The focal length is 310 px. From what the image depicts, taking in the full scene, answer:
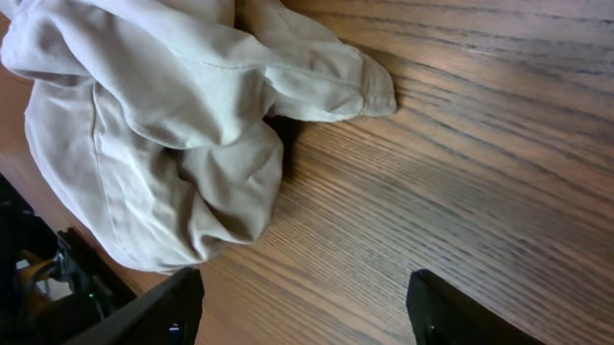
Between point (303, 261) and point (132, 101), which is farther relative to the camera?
point (303, 261)

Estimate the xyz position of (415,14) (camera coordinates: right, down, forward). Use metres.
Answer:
(0.054, -0.075, 0.149)

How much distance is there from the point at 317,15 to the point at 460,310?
6.50 inches

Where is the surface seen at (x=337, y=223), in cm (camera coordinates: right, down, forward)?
(2.1, 3.4, 20.2)

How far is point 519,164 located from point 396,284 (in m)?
0.095

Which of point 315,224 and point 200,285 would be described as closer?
point 200,285

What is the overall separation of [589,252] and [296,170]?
153mm

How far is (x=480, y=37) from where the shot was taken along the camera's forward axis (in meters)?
0.136

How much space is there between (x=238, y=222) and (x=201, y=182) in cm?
3.1

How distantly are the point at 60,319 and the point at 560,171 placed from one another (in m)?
0.498

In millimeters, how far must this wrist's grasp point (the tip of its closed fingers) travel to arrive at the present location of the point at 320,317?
154

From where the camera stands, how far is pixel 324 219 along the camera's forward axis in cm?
20.7

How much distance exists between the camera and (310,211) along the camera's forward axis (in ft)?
0.696

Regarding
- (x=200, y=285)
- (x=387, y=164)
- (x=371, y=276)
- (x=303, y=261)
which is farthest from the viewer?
(x=303, y=261)

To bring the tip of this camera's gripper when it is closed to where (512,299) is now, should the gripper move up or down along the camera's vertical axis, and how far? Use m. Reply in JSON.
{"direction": "down", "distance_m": 0.028}

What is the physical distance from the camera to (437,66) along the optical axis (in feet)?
0.487

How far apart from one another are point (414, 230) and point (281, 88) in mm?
106

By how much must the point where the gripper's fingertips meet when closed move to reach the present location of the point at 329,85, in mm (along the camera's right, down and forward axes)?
(12, -74, 47)

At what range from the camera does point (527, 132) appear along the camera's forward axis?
0.134 m

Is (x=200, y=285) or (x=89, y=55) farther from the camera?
(x=89, y=55)

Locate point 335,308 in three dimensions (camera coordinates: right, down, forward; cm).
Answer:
(2.2, 9.7, 21.9)

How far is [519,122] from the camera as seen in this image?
0.135 m

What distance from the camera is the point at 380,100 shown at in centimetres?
15.5

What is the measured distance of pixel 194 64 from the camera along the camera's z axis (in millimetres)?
135

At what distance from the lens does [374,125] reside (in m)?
0.173

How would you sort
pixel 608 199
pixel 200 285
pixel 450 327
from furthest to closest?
pixel 608 199
pixel 200 285
pixel 450 327

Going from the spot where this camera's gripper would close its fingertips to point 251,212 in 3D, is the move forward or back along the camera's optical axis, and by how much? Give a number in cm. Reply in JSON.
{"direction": "forward", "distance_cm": 8.2}
